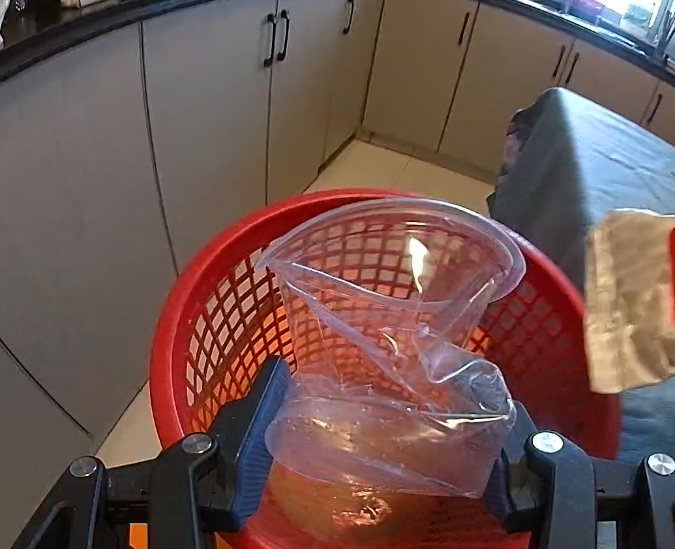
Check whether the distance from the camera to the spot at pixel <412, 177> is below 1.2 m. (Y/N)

N

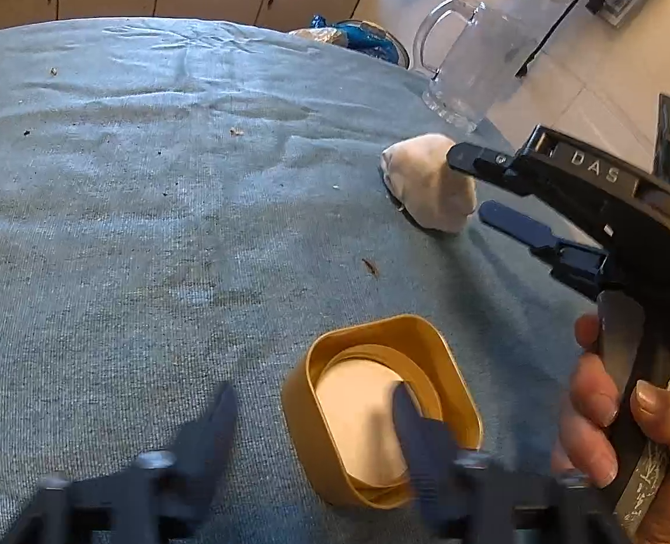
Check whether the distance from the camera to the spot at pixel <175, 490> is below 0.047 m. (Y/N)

N

